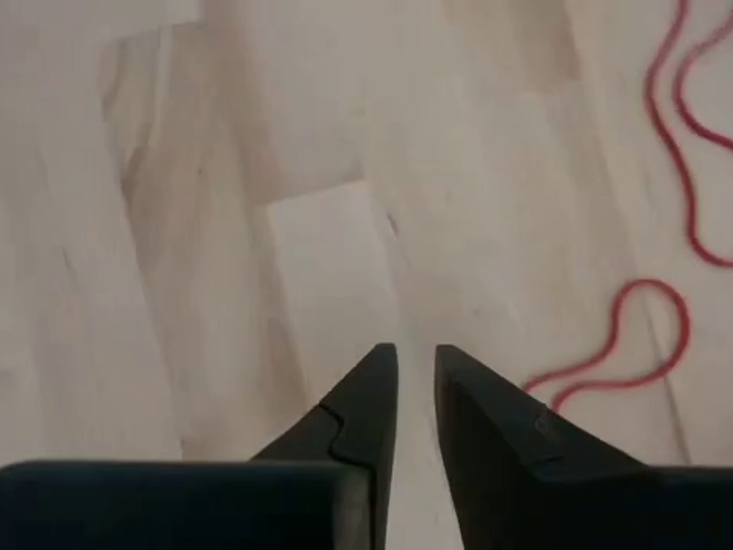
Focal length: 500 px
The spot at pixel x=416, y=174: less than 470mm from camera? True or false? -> true
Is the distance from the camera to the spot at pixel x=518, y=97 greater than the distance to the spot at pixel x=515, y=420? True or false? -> true
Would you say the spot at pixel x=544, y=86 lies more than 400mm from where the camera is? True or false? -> false
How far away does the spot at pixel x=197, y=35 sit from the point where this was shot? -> about 196mm
